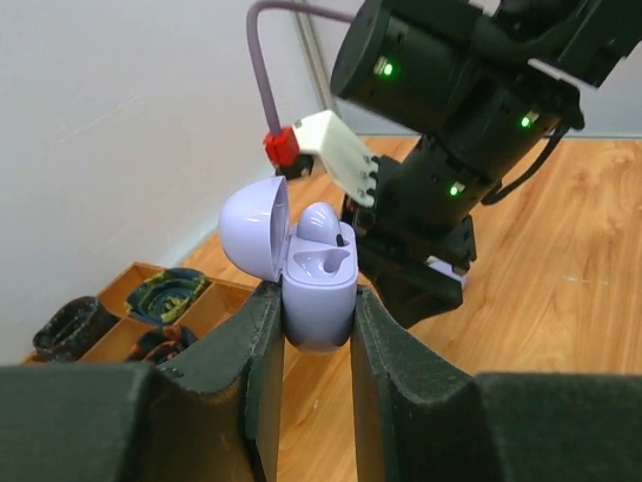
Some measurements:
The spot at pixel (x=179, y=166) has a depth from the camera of 73 centimeters.
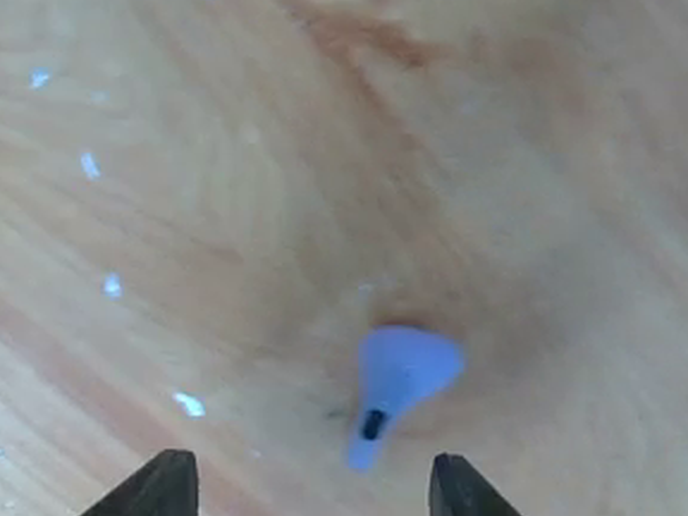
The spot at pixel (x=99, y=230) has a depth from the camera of 15 centimeters.
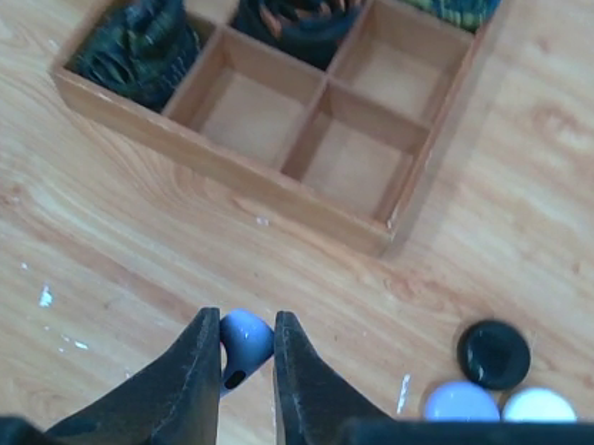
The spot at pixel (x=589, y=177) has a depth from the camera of 45 centimeters.
